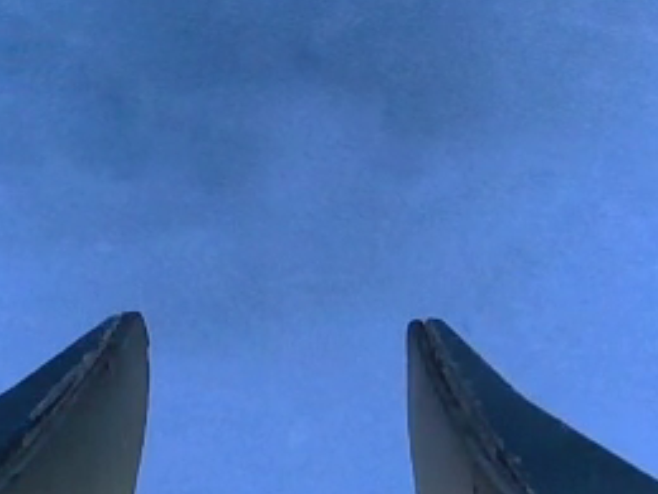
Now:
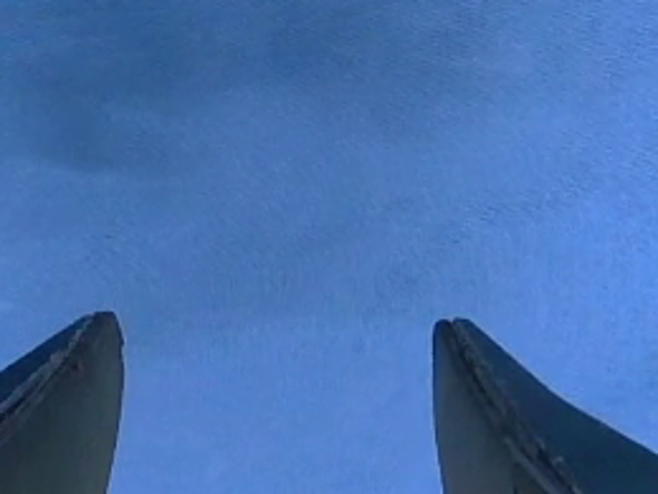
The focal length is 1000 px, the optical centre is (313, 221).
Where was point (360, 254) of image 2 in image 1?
[485, 229]
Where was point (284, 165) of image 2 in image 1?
[419, 126]
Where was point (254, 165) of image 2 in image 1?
[386, 123]
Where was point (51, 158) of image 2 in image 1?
[173, 95]
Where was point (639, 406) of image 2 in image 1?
out of view
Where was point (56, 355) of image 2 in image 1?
on the gripper
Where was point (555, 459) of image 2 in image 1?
on the gripper
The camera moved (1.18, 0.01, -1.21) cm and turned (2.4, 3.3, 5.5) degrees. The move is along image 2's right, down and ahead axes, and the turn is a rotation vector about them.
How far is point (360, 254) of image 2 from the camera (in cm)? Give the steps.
Same point in image 1: (485, 229)
Lens distortion: small
With the camera's turn undone = (485, 229) rotated by (-2.4, -3.3, -5.5) degrees = (428, 257)
Disparity in x = 428 - 360 = 68 px
Pixels from centre = 428 - 313 = 115 px
Depth = (focal length * move right - pixels from centre * move ahead) / disparity = (1000 * 1.18 - 115 * (-1.21)) / 68 = (1180 - (-139.15)) / 68 = 1319.15 / 68 = 19.4 cm
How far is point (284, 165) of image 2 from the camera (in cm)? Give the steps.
Same point in image 1: (419, 126)
Lens distortion: small
With the camera's turn undone = (419, 126) rotated by (-2.4, -3.3, -5.5) degrees = (353, 161)
Disparity in x = 353 - 284 = 69 px
Pixels from centre = 353 - 313 = 40 px
Depth = (focal length * move right - pixels from centre * move ahead) / disparity = (1000 * 1.18 - 40 * (-1.21)) / 69 = (1180 - (-48.4)) / 69 = 1228.4 / 69 = 17.8 cm
